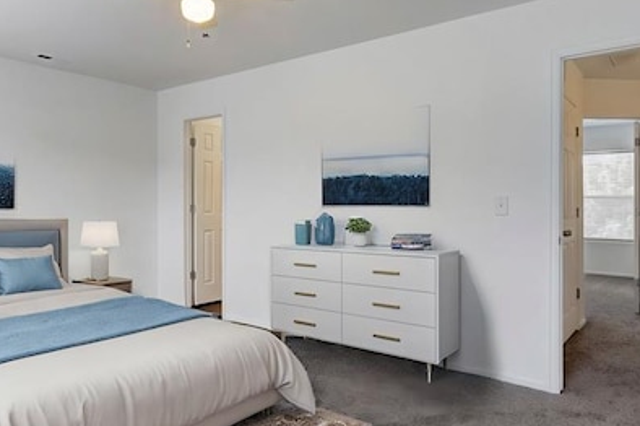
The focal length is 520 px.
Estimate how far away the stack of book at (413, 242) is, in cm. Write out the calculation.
Edges: (390, 241), (431, 241)
Real size ≈ 29.5 cm
Size in the image = 431 - 390 = 41 px
Distance = focal length × real size / size in the image = 520 × 29.5 / 41 = 374.1 cm
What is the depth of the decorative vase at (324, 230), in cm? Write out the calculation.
Edges: (325, 211), (325, 245)
Real size ≈ 27.9 cm
Size in the image = 245 - 211 = 34 px
Distance = focal length × real size / size in the image = 520 × 27.9 / 34 = 426.7 cm
